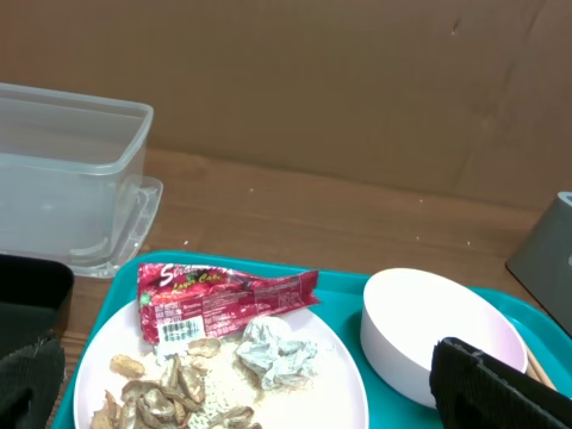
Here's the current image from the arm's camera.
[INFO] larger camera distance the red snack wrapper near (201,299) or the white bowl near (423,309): white bowl
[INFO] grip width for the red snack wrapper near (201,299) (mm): 47
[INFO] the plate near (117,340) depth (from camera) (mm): 273
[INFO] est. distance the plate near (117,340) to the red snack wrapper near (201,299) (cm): 6.5
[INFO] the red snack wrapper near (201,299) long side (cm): 13.5
